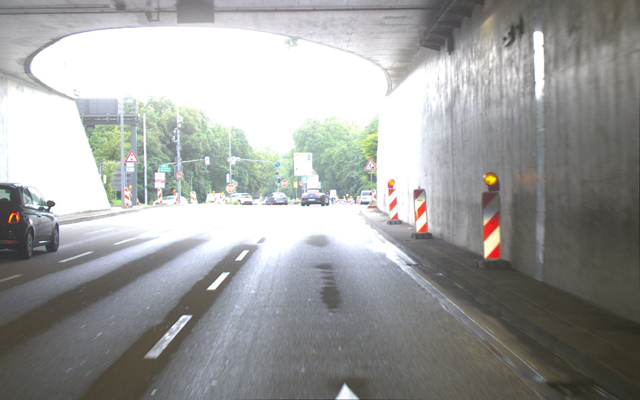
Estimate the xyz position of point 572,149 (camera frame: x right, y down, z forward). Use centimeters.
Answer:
(307, -56, 1375)

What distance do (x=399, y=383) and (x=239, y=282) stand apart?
8349 mm

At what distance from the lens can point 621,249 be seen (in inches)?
453

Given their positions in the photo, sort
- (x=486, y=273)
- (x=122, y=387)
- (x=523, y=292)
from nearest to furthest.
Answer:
(x=122, y=387)
(x=523, y=292)
(x=486, y=273)

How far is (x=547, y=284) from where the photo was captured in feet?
46.7

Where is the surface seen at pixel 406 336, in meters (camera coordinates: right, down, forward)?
(0.85, 1.34, 10.99)

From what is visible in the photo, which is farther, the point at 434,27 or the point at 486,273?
the point at 434,27

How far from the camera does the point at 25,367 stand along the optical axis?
30.8 feet

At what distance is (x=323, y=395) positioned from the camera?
26.5 feet

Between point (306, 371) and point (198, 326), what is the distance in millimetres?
2946

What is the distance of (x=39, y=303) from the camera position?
549 inches

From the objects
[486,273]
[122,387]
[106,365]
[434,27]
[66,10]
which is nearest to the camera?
[122,387]

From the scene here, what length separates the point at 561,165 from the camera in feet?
47.5

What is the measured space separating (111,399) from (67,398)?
1.08 ft

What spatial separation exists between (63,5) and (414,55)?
13.5 m

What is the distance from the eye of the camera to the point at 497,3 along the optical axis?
1915 centimetres

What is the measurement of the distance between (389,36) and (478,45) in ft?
25.7

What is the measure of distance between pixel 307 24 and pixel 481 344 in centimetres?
1745

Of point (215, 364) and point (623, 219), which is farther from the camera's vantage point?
point (623, 219)

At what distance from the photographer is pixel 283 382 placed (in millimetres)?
8593

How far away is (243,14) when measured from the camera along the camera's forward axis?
81.2 feet

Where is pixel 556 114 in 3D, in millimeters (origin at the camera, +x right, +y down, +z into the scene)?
(3050, -1039, 14606)

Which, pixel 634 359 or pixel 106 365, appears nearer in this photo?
pixel 634 359
